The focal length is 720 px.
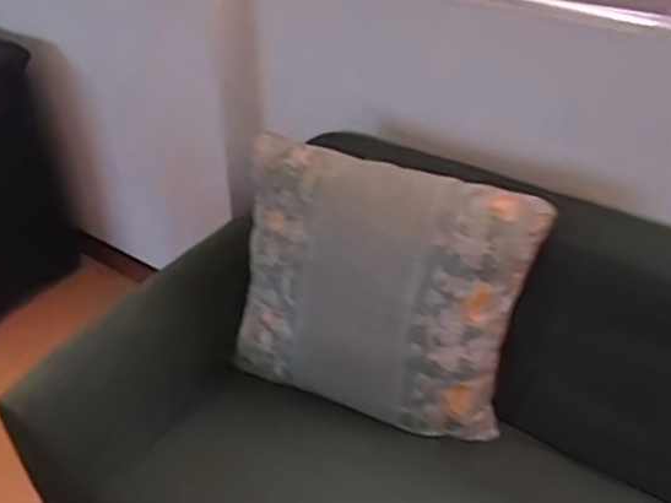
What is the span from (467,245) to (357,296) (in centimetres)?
19.2

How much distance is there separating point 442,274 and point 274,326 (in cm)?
33.2

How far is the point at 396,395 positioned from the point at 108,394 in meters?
0.482

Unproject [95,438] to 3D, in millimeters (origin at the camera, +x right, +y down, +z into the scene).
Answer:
(-389, 302, 1148)

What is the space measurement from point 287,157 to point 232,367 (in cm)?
40.9

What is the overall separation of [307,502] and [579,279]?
564 millimetres

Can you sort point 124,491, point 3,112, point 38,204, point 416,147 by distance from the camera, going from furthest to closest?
point 38,204 > point 3,112 > point 416,147 > point 124,491

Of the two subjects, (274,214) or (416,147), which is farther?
(416,147)

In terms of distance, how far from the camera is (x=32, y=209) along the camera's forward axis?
80.39 inches

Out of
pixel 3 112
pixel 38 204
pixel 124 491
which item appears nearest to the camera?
pixel 124 491

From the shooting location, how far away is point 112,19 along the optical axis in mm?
1691

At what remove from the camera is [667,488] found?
121.5 centimetres

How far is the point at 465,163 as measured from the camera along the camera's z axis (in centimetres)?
136.7

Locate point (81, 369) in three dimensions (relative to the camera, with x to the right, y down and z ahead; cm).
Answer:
(-42.2, 19.7, 118.1)

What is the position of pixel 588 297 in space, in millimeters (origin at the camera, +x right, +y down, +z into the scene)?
(416, 76, 1189)

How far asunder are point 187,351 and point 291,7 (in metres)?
0.697

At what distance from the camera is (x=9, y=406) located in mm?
1134

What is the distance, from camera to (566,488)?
1183 mm

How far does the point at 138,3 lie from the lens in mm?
1611

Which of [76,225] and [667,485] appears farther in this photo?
[76,225]

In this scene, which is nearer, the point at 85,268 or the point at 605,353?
the point at 605,353

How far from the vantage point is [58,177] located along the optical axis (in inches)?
80.33

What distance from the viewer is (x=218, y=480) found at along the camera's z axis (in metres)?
1.107
